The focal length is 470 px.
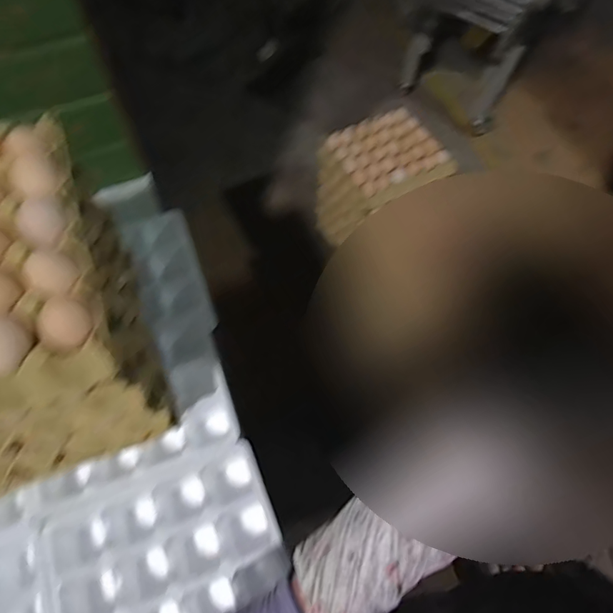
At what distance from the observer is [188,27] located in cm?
234.4

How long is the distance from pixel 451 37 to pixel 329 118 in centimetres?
72.6

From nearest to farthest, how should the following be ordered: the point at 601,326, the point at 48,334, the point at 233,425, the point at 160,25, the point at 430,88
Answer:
the point at 48,334
the point at 233,425
the point at 601,326
the point at 430,88
the point at 160,25

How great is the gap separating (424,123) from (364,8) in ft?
2.797

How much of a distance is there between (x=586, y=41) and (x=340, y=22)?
3.776 ft

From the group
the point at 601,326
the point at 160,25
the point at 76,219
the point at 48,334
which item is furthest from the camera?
the point at 160,25

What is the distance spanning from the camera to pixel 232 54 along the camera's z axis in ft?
7.438

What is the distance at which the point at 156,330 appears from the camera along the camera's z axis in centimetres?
65.8

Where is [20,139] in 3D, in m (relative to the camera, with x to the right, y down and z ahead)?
(-0.263, -0.153, 0.435)

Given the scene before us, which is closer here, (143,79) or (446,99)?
(446,99)

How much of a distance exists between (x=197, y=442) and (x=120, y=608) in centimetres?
18.5

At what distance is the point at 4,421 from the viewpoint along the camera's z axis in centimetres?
38.4

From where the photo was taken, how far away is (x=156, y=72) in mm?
2398

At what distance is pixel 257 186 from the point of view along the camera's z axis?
2088 millimetres

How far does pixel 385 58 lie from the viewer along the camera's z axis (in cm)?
248.7

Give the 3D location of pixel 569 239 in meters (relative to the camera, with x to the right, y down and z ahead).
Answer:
(0.539, -0.137, 0.973)

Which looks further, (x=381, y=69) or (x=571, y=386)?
(x=381, y=69)

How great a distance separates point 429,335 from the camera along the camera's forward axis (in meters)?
1.176

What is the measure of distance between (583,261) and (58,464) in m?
0.983

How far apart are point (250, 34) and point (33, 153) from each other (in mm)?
2334

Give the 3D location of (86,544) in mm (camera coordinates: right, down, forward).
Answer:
(-261, 281, 561)

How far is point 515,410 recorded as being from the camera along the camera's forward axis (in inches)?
42.52
